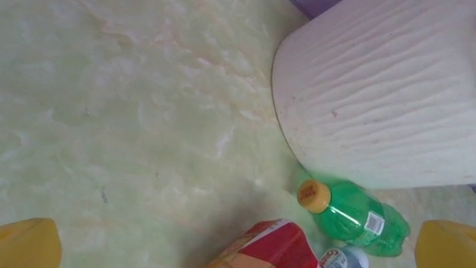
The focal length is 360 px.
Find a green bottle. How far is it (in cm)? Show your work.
Location: (357, 217)
Opposite edges: (339, 241), (364, 191)
Span in the image = sqrt((364 - 339)^2 + (241 - 191)^2) = 56 px
Physical span: about 5.8 cm
Distance = focal length * physical span / span in the image = 360 * 5.8 / 56 = 37.3 cm
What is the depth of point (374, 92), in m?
0.32
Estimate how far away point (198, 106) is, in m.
0.34
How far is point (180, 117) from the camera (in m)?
0.32
